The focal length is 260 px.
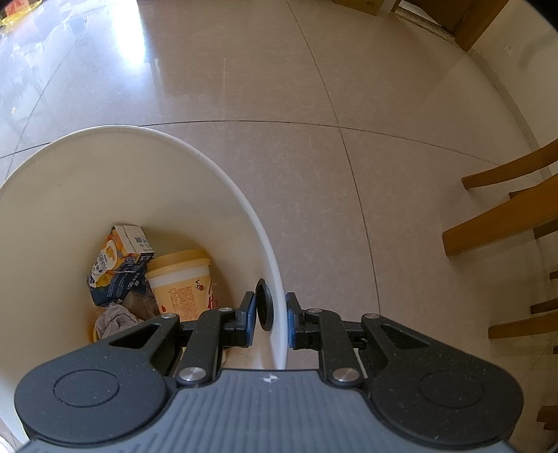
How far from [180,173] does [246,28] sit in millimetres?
726

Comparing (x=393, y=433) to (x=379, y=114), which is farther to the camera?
(x=379, y=114)

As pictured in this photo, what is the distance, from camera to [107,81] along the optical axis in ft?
1.453

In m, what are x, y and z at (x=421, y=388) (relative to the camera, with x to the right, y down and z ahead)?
(0.036, 0.036, 0.048)

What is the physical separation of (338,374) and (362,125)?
1.946ft

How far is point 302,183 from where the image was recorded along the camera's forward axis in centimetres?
45.3

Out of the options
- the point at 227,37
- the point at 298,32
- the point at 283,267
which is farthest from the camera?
the point at 298,32

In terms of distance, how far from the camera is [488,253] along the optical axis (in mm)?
522

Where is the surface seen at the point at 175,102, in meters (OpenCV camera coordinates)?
(-0.203, -0.283, 0.455)

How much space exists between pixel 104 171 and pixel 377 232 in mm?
439

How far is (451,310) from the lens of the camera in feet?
1.468

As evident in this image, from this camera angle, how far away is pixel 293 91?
524 mm

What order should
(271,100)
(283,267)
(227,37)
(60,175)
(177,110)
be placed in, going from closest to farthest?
(60,175), (283,267), (177,110), (271,100), (227,37)

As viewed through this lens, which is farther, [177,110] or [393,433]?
[177,110]

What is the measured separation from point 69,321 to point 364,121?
0.656 meters

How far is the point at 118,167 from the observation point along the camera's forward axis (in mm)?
158

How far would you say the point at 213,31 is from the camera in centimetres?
55.6

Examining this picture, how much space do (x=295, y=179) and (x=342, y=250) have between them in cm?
14.9

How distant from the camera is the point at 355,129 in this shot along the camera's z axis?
525 mm

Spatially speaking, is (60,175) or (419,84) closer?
(60,175)

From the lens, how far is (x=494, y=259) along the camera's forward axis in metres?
0.524

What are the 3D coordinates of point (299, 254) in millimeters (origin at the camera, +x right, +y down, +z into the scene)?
(41, 23, 414)

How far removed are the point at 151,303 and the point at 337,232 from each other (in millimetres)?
315
